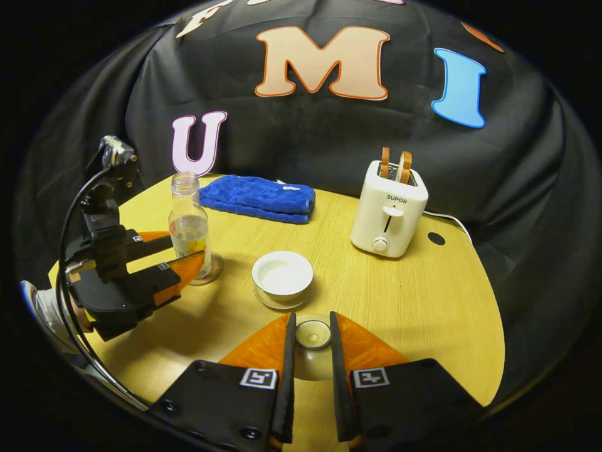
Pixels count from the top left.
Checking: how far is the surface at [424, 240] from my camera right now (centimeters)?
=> about 44 centimeters
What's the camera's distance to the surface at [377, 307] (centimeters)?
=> about 29 centimeters
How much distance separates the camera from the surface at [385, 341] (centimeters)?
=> about 23 centimeters
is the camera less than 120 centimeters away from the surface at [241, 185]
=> yes
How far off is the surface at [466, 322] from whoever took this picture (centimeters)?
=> about 23 centimeters
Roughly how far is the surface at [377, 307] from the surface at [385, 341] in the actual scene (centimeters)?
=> about 7 centimeters
